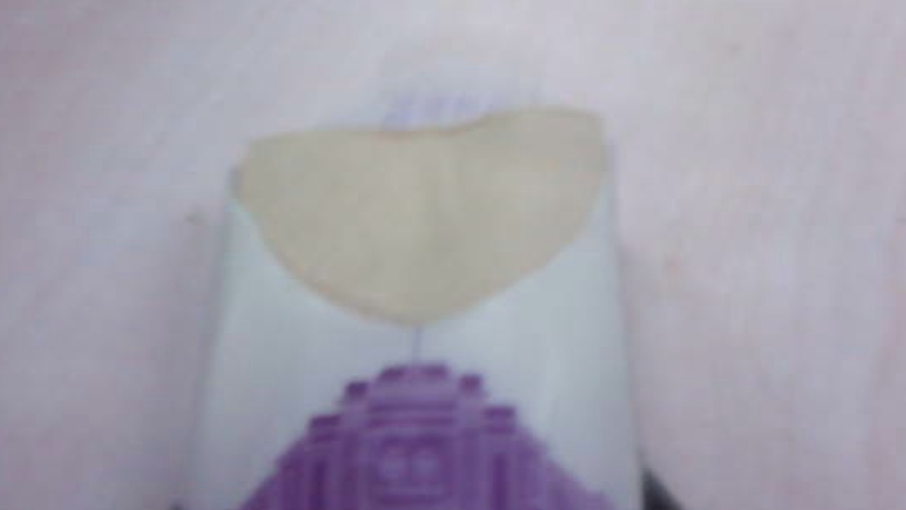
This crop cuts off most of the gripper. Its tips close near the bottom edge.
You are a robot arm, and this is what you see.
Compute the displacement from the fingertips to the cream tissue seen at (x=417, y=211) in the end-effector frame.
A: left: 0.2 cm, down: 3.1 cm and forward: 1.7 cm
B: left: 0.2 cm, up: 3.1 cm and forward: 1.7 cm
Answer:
B
